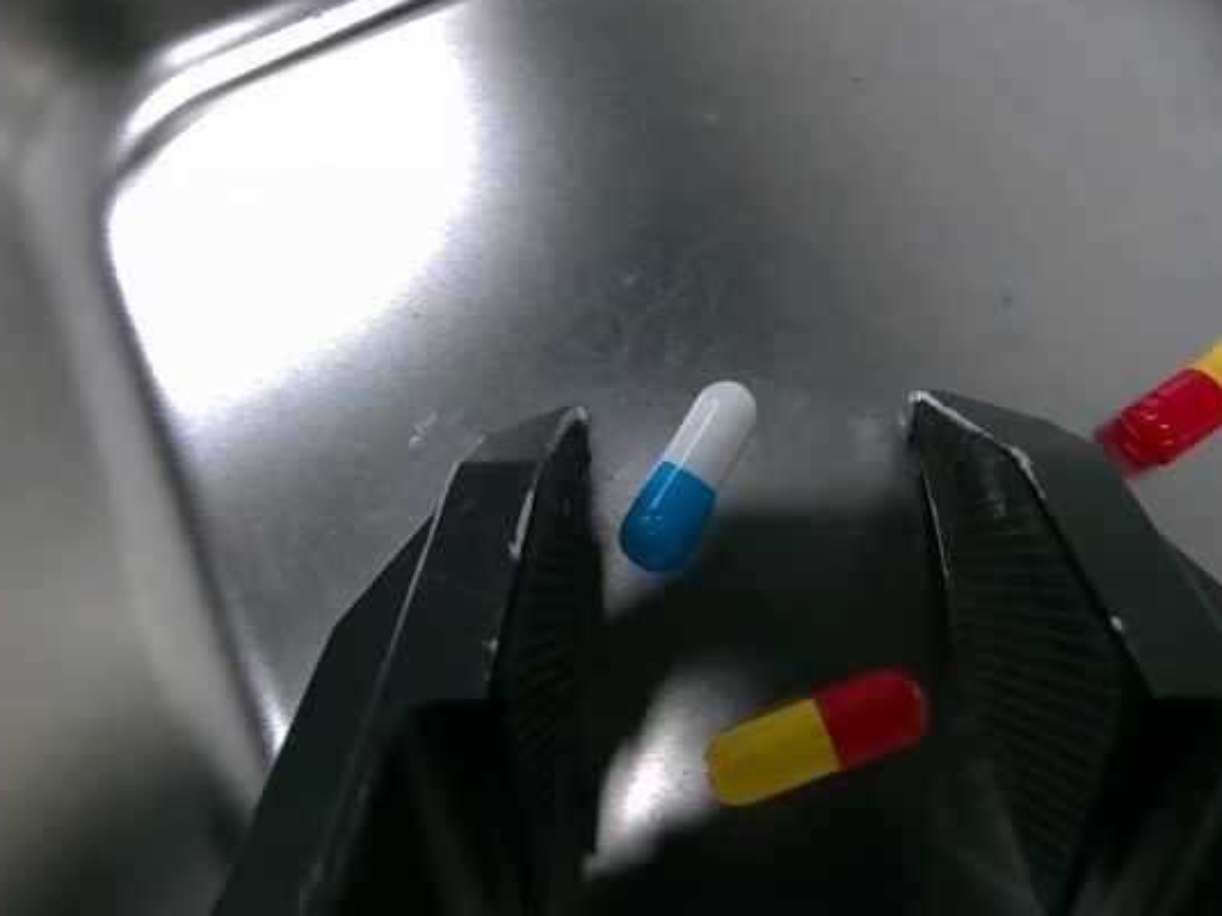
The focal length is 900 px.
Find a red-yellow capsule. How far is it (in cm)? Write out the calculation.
Pixel: (864, 718)
Edge pixels: (708, 776), (923, 698)
Span in pixels = sqrt((923 - 708)**2 + (776 - 698)**2) = 229 px
Physical span ~ 2.3 cm
Distance = focal length * physical span / span in pixels = 900 * 2.3 / 229 = 9.0 cm
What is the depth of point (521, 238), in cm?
11.4
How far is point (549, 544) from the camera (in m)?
0.09
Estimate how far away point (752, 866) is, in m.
0.09
